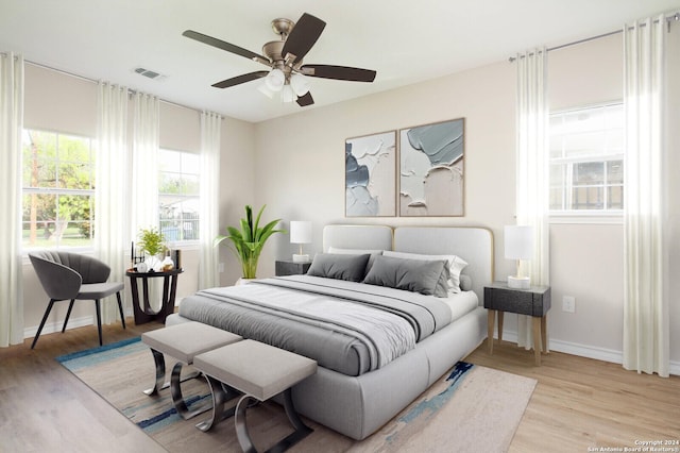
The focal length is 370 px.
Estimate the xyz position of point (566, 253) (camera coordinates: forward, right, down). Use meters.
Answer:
(3.30, 2.05, 0.24)

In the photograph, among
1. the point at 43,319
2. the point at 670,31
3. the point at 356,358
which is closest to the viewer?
the point at 356,358

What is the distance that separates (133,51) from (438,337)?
12.0ft

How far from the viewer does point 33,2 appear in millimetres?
2637

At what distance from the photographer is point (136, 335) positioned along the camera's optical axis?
3.79 meters

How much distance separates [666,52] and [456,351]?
284 centimetres

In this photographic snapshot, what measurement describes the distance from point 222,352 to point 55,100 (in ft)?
11.8

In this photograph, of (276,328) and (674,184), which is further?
(674,184)

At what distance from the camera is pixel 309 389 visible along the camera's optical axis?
212cm

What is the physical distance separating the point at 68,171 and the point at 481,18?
4384 millimetres

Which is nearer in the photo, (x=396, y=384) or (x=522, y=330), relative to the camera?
(x=396, y=384)

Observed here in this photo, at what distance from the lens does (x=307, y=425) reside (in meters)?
2.15

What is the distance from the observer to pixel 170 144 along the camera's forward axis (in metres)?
4.91

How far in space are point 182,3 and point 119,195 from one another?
2493mm

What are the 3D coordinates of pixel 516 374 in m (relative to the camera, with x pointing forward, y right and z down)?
(2.86, 1.38, 1.16)

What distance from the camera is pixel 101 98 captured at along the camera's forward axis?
4.15 metres

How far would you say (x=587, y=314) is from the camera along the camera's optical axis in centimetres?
322

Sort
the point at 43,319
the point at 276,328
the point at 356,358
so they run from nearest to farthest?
1. the point at 356,358
2. the point at 276,328
3. the point at 43,319

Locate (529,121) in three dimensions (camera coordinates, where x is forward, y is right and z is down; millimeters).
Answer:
(3406, 1765, -974)

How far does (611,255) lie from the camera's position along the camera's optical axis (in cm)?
311

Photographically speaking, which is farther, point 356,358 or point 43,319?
point 43,319

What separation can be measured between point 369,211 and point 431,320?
6.90ft

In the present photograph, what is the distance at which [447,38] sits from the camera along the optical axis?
3.14 meters
